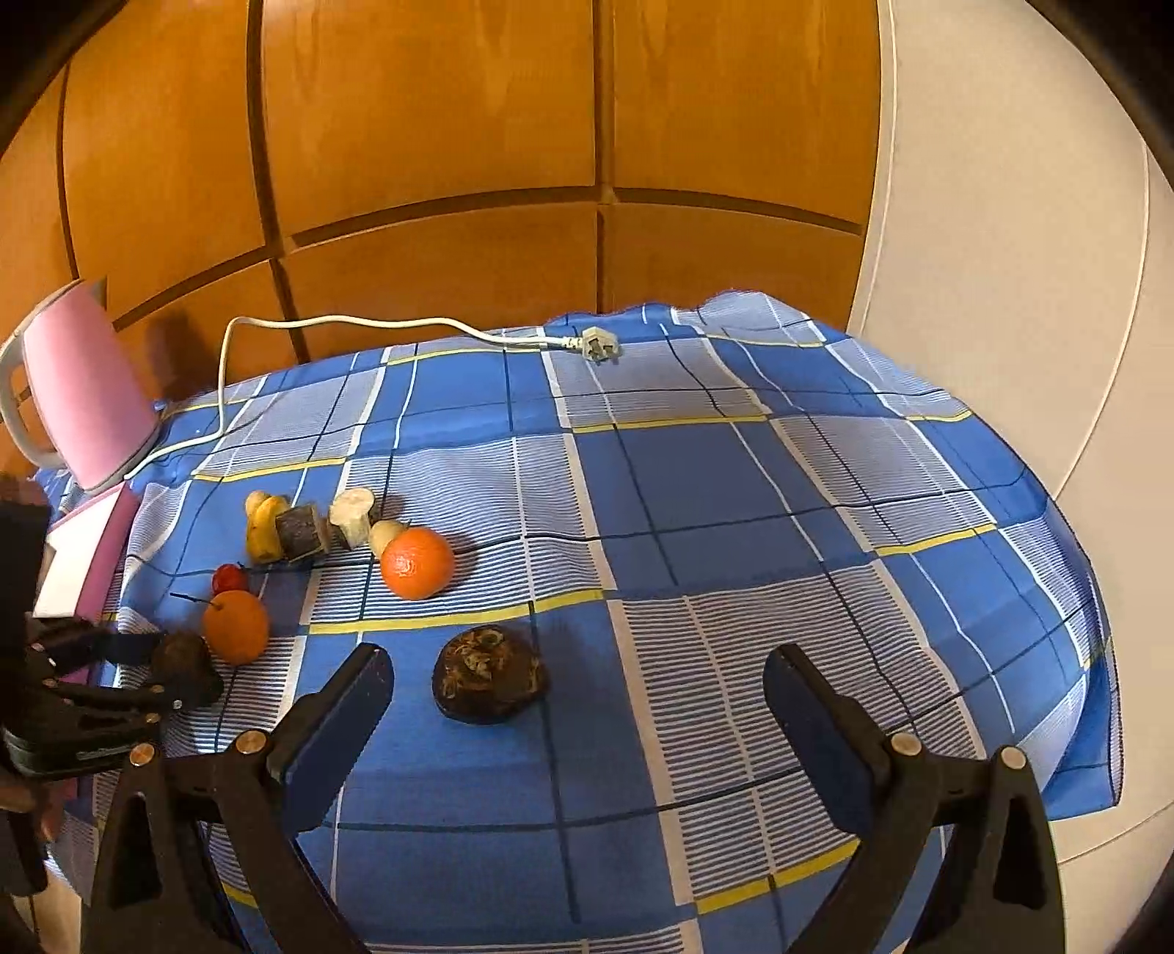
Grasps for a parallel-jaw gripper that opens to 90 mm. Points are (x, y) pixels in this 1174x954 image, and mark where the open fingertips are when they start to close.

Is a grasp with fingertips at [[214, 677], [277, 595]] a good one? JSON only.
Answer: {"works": false, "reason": "blocked"}

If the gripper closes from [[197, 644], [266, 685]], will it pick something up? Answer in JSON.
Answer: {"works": false, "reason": "slips"}

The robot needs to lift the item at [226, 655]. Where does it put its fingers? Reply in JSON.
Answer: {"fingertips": [[237, 689], [253, 590]]}

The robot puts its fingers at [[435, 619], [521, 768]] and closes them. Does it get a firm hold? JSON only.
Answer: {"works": true}

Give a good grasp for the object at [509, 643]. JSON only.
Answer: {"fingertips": [[412, 704], [564, 654]]}

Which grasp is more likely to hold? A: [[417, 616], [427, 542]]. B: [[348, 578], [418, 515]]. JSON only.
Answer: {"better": "A", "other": "misses"}

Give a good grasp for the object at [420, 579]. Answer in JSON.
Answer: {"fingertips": [[383, 613], [461, 545]]}

